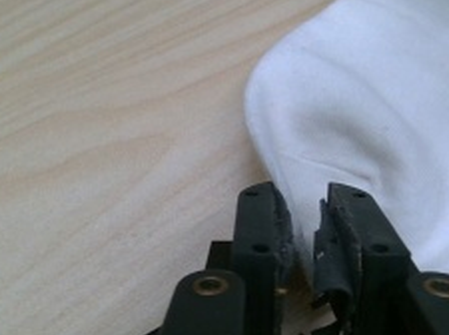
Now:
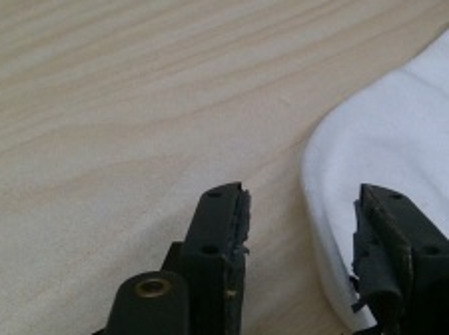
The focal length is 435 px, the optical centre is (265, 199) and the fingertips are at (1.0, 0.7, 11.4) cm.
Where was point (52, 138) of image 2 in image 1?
[44, 124]
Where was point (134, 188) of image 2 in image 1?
[119, 168]
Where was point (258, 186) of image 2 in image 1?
[241, 161]
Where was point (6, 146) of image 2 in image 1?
[2, 134]
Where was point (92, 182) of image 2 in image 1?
[79, 164]
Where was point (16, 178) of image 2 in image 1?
[10, 164]
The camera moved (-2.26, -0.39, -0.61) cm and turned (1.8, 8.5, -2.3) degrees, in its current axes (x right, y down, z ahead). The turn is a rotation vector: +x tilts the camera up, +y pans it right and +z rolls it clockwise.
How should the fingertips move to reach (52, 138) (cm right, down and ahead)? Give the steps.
Same point in image 1: (44, 124)
Lens distortion: small
Without the rotation = (44, 124) rotated by (-1.8, -8.5, 2.3) degrees = (-40, 121)
Shift in x = -40 - 52 = -92 px
Pixels from centre = -40 - 265 = -305 px
Depth = (focal length · move right - pixels from centre · move ahead) / shift = (435 · (-2.26) - (-305) · (-0.61)) / (-92) = (-983.1 - 186.05) / (-92) = -1169.15 / (-92) = 12.7 cm
Right of the camera = (x - centre x) · depth / focal length = (52 - 265) · 12.7 / 435 = -6.2 cm
Down from the camera = (y - centre y) · depth / focal length = (138 - 199) · 12.7 / 435 = -1.8 cm
Offset = (right, down, depth) - fingertips = (-6.2, -1.8, 12.7) - (1.0, 0.7, 11.4) = (-7.2, -2.5, 1.3) cm
Between the fingers? no
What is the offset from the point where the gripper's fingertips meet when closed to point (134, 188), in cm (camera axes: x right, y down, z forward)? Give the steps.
Same point in image 1: (119, 168)
Lens distortion: small
Without the rotation = (119, 168) rotated by (-1.8, -8.5, 2.3) degrees = (44, 173)
Shift in x = 44 - 134 = -90 px
Pixels from centre = 44 - 265 = -221 px
Depth = (focal length · move right - pixels from centre · move ahead) / shift = (435 · (-2.26) - (-221) · (-0.61)) / (-90) = (-983.1 - 134.81) / (-90) = -1117.91 / (-90) = 12.4 cm
Right of the camera = (x - centre x) · depth / focal length = (134 - 265) · 12.4 / 435 = -3.7 cm
Down from the camera = (y - centre y) · depth / focal length = (188 - 199) · 12.4 / 435 = -0.3 cm
Offset = (right, down, depth) - fingertips = (-3.7, -0.3, 12.4) - (1.0, 0.7, 11.4) = (-4.7, -1.0, 1.0) cm
Between the fingers? maybe
